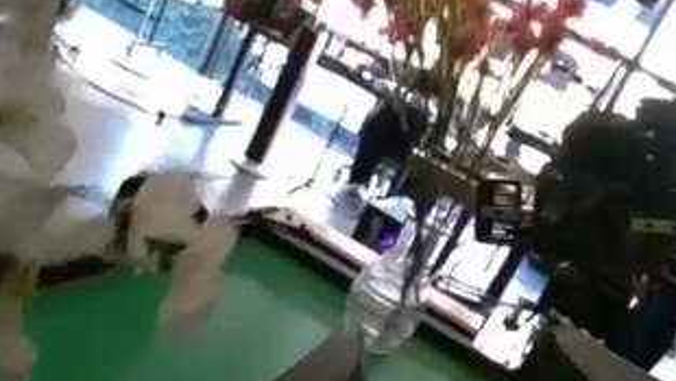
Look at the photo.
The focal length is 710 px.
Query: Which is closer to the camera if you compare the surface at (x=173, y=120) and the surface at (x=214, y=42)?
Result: the surface at (x=173, y=120)
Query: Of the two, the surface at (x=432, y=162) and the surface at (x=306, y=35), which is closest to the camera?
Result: the surface at (x=432, y=162)
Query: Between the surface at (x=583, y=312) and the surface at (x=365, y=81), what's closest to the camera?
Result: the surface at (x=583, y=312)
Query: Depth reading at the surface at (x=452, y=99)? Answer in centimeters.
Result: roughly 62 cm
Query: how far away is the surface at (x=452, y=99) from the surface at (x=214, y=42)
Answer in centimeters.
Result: roughly 469 cm
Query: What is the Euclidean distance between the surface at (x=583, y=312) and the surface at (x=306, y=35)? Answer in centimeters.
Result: roughly 365 cm
